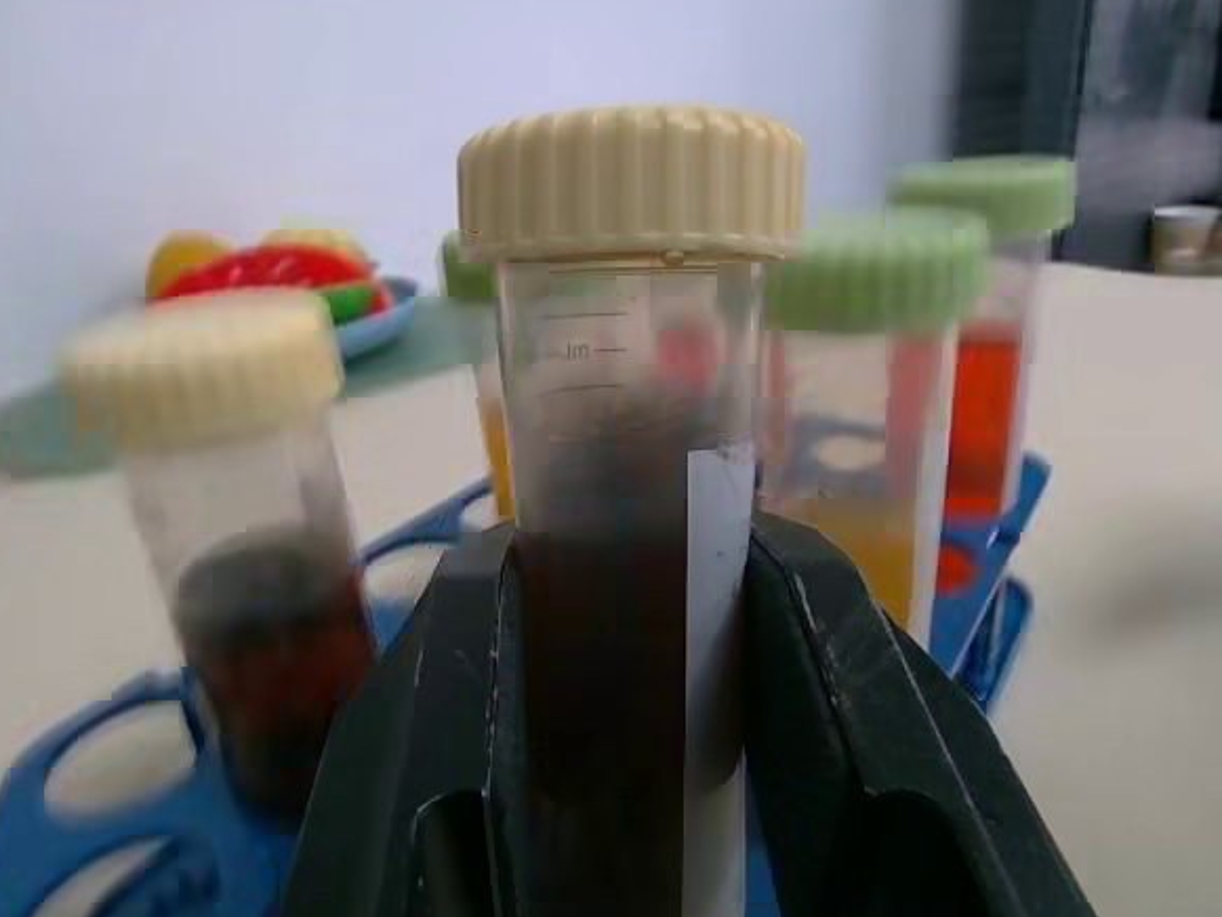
What's your best estimate of how long the cream cap @ [659, 179] is?
~3.2 cm.
How wide does the cream cap @ [659, 179] measure?
~1.2 cm.
Who's closer to the camera, the green cap @ [1023, 196] or the cream cap @ [659, 179]?
The cream cap.
